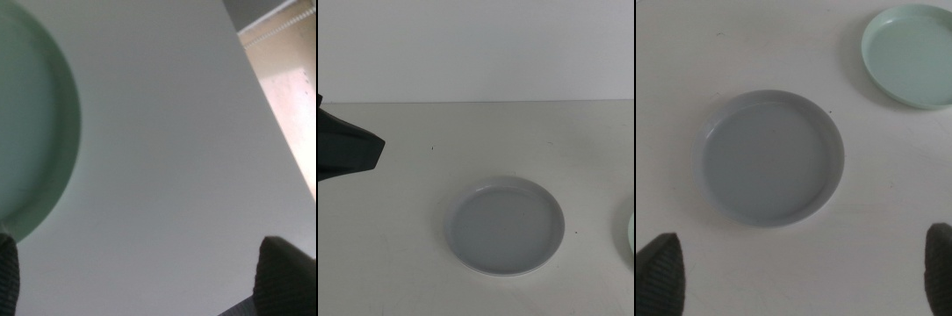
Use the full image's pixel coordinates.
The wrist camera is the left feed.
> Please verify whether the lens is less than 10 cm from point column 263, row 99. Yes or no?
No
